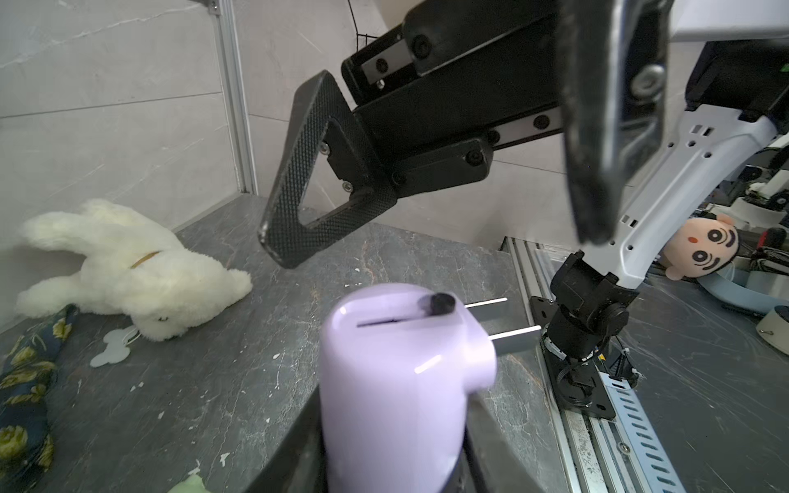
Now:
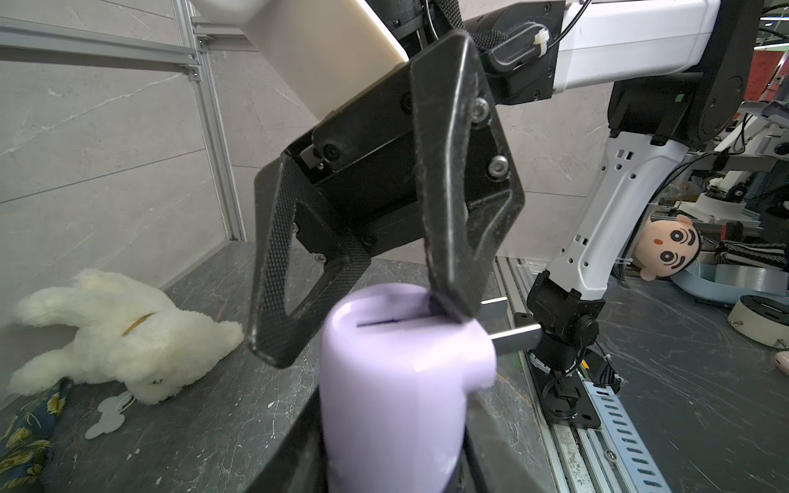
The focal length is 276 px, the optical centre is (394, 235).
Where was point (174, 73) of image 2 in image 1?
[193, 3]
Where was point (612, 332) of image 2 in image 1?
[632, 327]
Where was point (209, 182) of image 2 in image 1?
[224, 129]
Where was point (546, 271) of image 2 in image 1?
[580, 252]
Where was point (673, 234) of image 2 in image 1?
[711, 234]
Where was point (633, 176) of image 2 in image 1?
[707, 155]
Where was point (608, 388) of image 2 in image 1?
[624, 382]
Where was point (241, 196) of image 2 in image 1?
[255, 147]
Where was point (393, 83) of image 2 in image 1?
moved
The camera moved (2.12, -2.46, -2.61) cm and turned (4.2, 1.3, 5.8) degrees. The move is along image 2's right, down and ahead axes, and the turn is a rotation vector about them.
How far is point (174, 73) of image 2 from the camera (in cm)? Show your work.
Match in image 1: (193, 3)
Lens distortion: small, but non-square pixels can throw off triangulation
Depth by eye ≈ 61.8 cm
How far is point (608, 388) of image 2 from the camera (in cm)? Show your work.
Match in image 1: (624, 382)
Lens distortion: small, but non-square pixels can throw off triangulation
Depth by eye ≈ 43.7 cm
